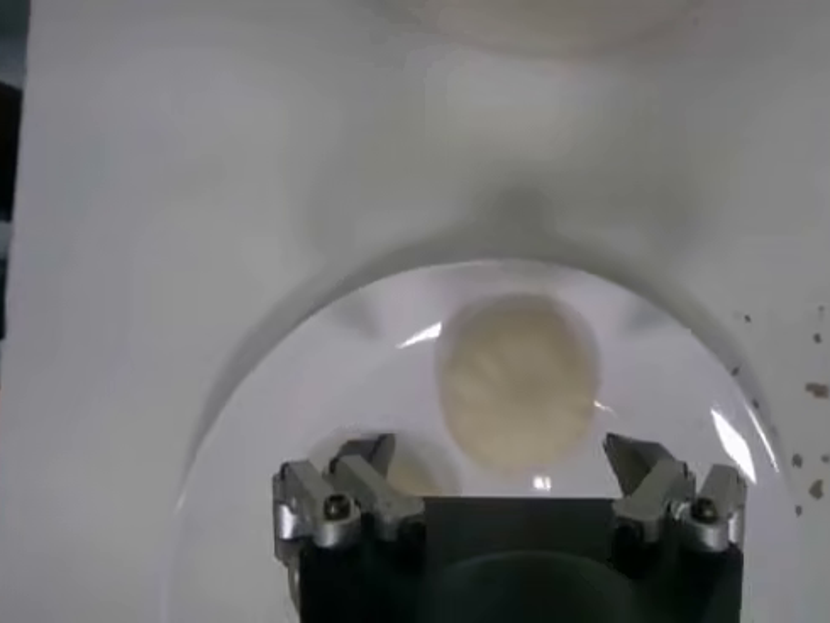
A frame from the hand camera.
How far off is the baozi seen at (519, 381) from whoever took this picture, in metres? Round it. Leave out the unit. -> 0.30
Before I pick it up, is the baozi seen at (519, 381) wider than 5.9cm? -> Yes.
